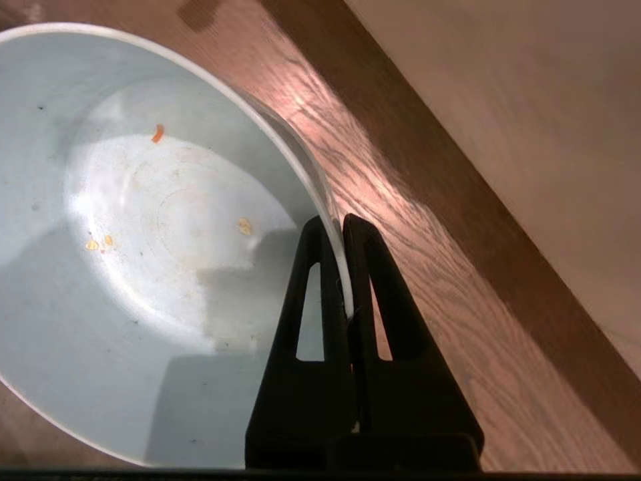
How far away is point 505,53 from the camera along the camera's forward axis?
11.15 inches

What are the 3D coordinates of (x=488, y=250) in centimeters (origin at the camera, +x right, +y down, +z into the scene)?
(23.2, 1.5, 60.1)

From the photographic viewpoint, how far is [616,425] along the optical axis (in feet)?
2.091

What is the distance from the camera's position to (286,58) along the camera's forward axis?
0.563 metres

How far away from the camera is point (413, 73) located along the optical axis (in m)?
0.433

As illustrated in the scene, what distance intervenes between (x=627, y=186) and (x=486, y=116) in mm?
131

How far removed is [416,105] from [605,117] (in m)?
0.350

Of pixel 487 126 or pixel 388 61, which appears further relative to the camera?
pixel 388 61

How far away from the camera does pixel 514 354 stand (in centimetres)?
61.8

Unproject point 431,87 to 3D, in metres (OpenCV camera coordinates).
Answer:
(0.107, -0.148, 0.420)

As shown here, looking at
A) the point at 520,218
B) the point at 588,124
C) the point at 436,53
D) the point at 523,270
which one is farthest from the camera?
the point at 523,270

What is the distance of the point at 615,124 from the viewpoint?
0.799ft

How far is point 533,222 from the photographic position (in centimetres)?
43.8

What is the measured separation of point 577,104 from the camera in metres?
0.259

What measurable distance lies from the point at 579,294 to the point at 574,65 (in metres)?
0.309

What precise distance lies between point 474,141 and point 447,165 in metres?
0.162

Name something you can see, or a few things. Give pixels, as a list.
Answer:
- dish (97, 241)
